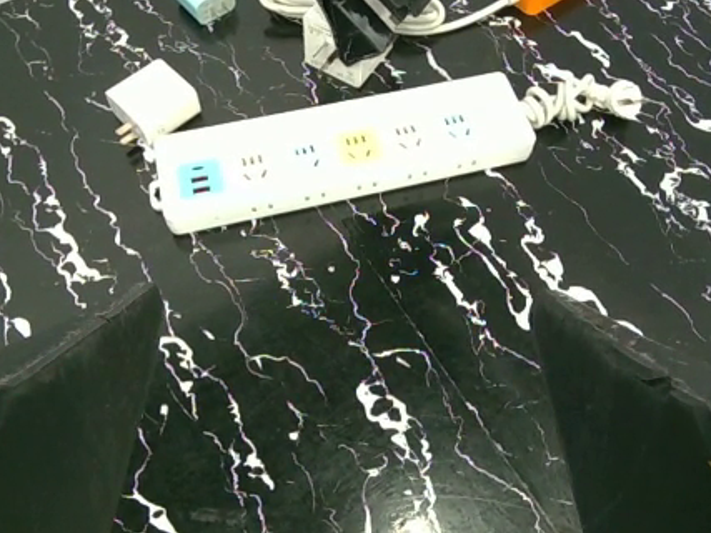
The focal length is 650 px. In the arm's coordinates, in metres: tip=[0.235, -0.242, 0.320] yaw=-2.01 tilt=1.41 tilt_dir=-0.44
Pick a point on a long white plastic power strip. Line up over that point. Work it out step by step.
Long white plastic power strip: pixel (273, 165)
Going straight down, the gripper lands at: (333, 507)
Error right in the image ≈ -0.054 m
Error up in the image ≈ 0.241 m
Image right, in the arm's axes = (cos(yaw), sin(yaw)) = (cos(-2.01), sin(-2.01)) = (-0.425, -0.905)
Image up, in the arm's axes = (-sin(yaw), cos(yaw)) = (0.905, -0.425)
Move = error right * image right + error up * image up = -0.054 * (-0.425, -0.905) + 0.241 * (0.905, -0.425) = (0.241, -0.054) m
Goal = tip + move = (0.235, -0.242) + (0.241, -0.054) = (0.476, -0.296) m
Distance to move = sqrt(0.241^2 + (-0.054)^2) = 0.247 m
Already lined up (within 0.02 m)? 0.247 >= 0.02, so no
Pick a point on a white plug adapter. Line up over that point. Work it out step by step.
White plug adapter: pixel (155, 102)
Going straight down, the gripper lands at: (333, 507)
Error right in the image ≈ -0.155 m
Error up in the image ≈ 0.299 m
Image right, in the arm's axes = (cos(yaw), sin(yaw)) = (cos(-2.01), sin(-2.01)) = (-0.425, -0.905)
Image up, in the arm's axes = (-sin(yaw), cos(yaw)) = (0.905, -0.425)
Move = error right * image right + error up * image up = -0.155 * (-0.425, -0.905) + 0.299 * (0.905, -0.425) = (0.336, 0.013) m
Goal = tip + move = (0.235, -0.242) + (0.336, 0.013) = (0.571, -0.229) m
Distance to move = sqrt(0.336^2 + 0.013^2) = 0.336 m
Already lined up (within 0.02 m)? 0.336 >= 0.02, so no
